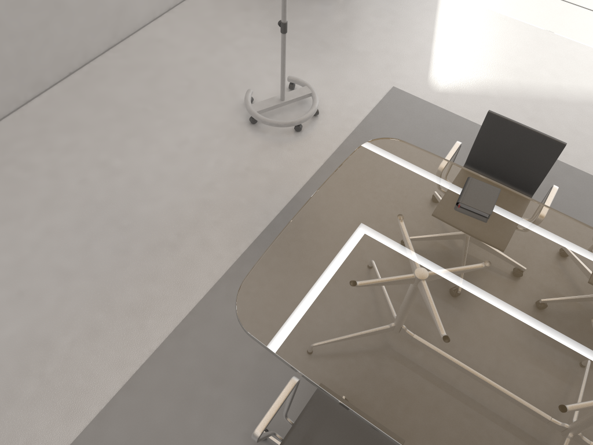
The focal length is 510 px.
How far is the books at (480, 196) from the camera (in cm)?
244.7
